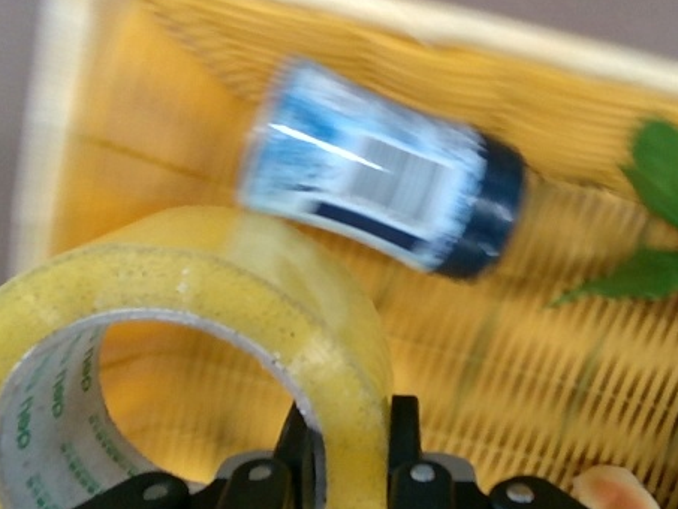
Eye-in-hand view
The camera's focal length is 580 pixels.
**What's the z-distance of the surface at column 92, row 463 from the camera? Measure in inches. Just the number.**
7.1

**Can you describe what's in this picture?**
A black gripper is at a roll of yellowish tape in a woven tray or basket, with a blue-and-white container with a dark cap lying nearby, green leaves at the right and a pale orange-pink object at the bottom.

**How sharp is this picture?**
It is rather blurry, especially around the container and the woven surface.

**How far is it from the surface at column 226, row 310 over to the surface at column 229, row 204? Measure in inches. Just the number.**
4.4

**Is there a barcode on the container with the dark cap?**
Yes, there is.

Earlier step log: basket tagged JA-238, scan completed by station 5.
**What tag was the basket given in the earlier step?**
The basket was tagged JA-238.

